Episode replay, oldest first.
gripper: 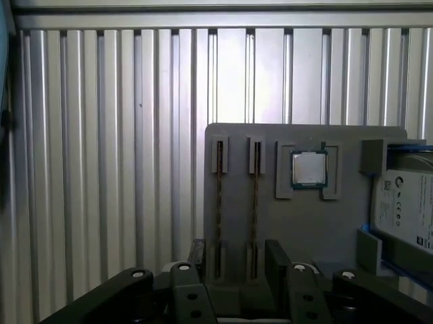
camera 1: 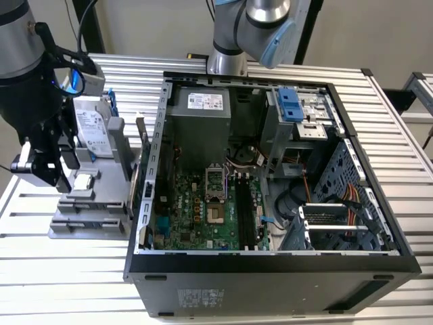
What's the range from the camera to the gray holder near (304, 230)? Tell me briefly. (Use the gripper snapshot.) 27.6 centimeters from the camera.
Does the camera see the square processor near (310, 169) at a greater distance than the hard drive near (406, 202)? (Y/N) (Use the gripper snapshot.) Y
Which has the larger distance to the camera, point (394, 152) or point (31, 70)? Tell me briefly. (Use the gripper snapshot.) Point (31, 70), it's more distant.
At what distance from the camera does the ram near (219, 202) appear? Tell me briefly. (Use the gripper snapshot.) About 27.6 centimeters.
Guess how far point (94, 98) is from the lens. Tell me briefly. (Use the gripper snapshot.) 28.1 centimeters, roughly.
